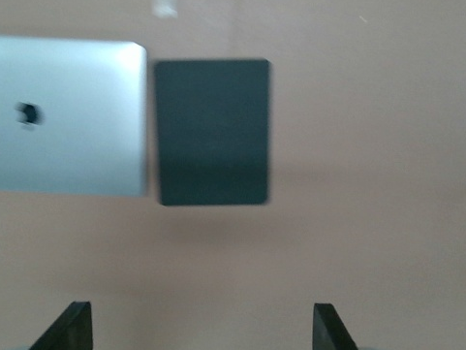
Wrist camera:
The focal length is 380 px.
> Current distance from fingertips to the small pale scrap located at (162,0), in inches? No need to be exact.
17in away.
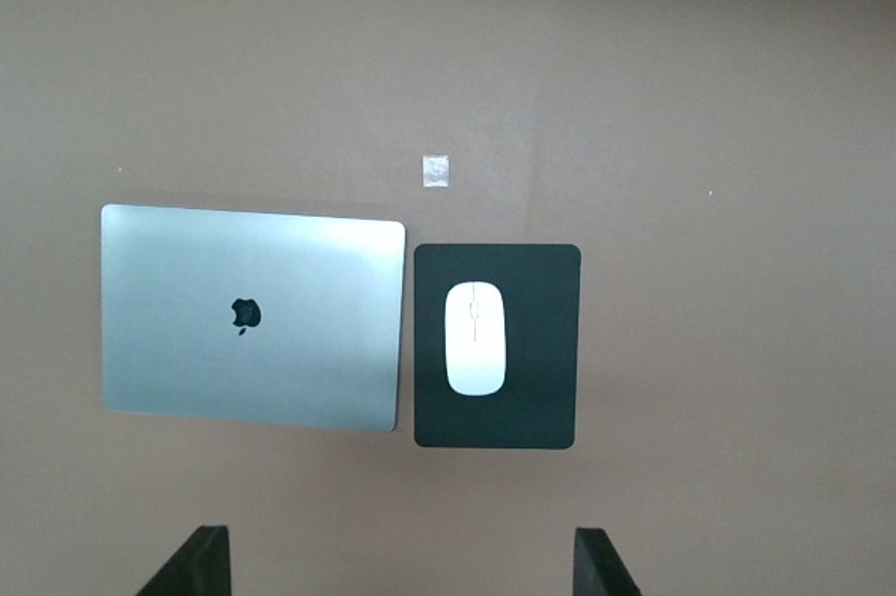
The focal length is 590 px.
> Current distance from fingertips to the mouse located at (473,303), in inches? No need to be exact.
17in away.
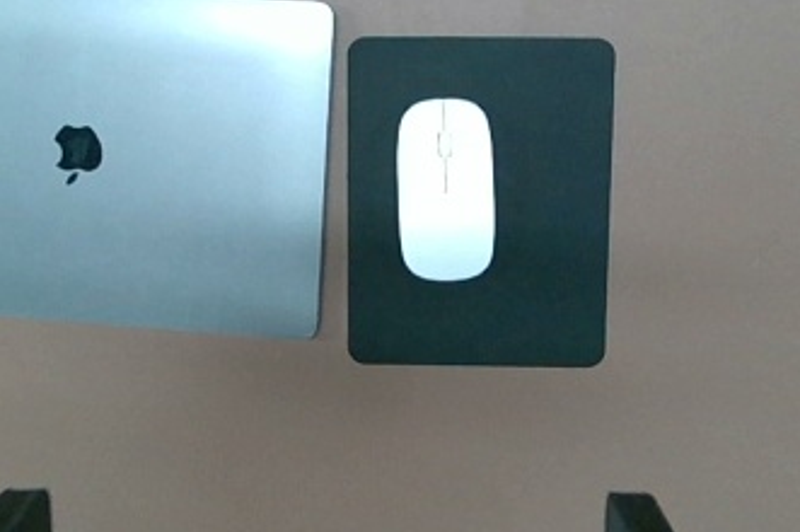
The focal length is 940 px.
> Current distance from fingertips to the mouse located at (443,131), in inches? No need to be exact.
17in away.
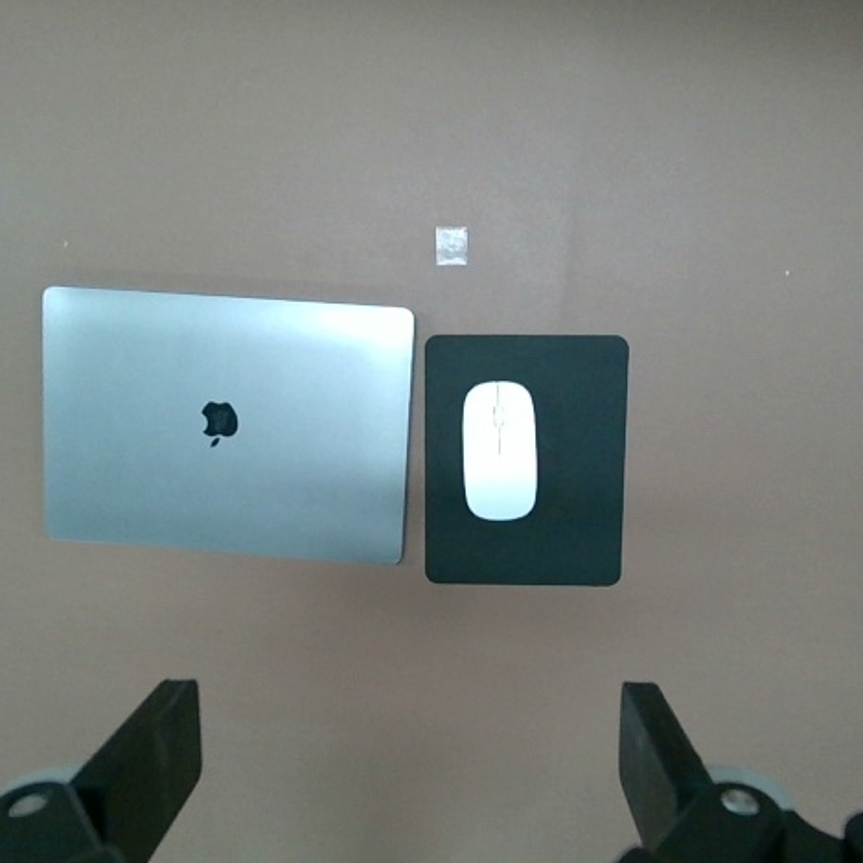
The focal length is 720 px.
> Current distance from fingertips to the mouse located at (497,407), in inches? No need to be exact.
17in away.
